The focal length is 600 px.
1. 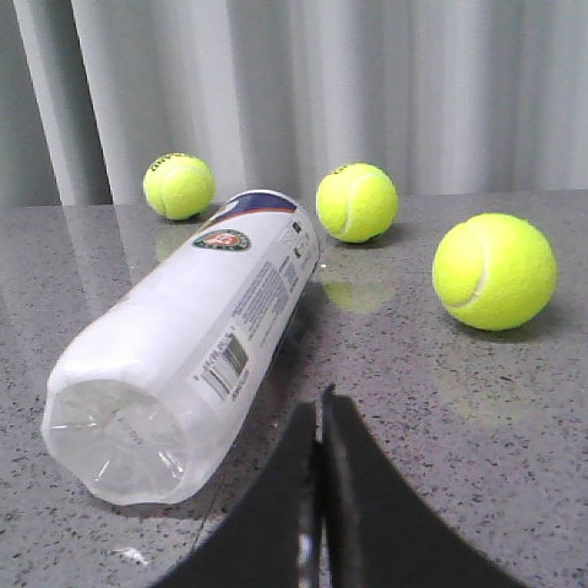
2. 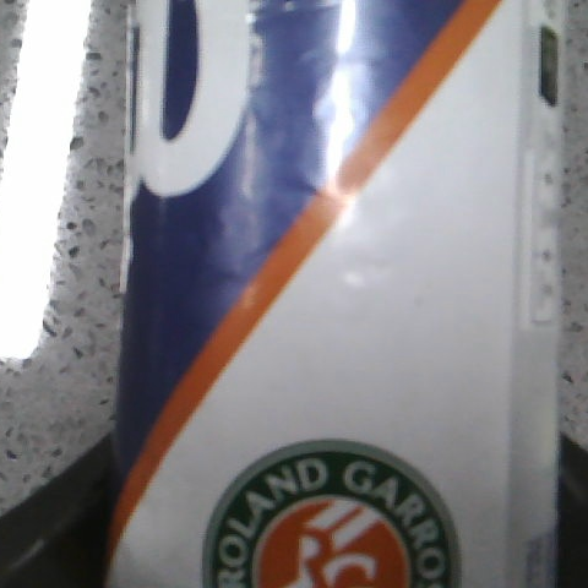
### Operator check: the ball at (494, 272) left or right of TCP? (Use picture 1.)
Right

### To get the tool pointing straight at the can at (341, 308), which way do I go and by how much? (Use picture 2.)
Right: 0.1 cm / up: 4.7 cm

